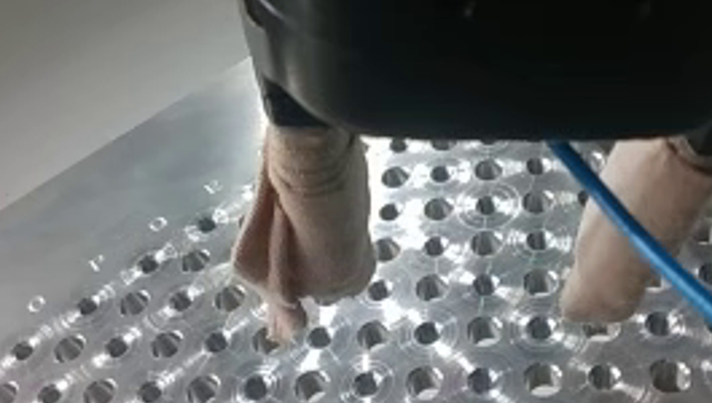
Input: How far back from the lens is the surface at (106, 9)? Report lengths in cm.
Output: ~183.0 cm
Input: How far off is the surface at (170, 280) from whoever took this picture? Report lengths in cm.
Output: ~24.0 cm
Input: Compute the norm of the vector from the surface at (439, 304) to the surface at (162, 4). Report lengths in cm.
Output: ~169.9 cm
